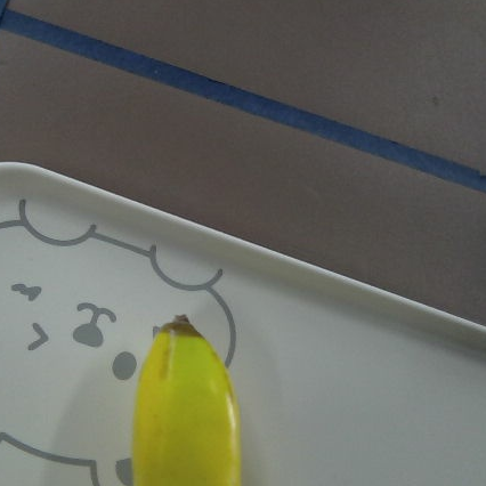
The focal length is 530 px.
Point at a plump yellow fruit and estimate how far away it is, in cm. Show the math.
Position in the image: (186, 445)
Endpoints: (135, 415), (237, 415)
Span in the image = 237 - 135 = 102 px
Physical span ≈ 3.3 cm
Depth = focal length * physical span / span in the image = 530 * 3.3 / 102 = 17.1 cm
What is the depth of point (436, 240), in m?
0.238
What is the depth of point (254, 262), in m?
0.218
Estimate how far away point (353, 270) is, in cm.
22.9
